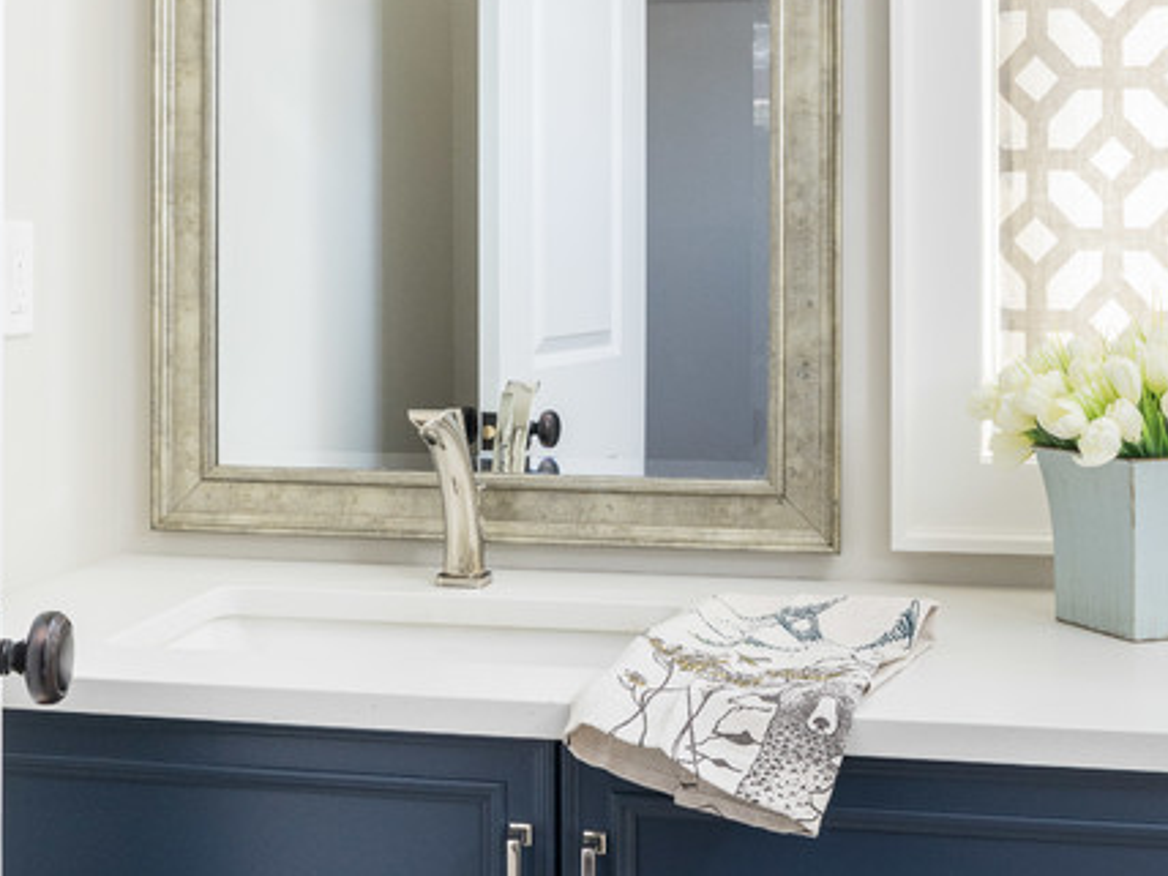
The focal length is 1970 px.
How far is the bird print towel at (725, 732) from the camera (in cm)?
141.7
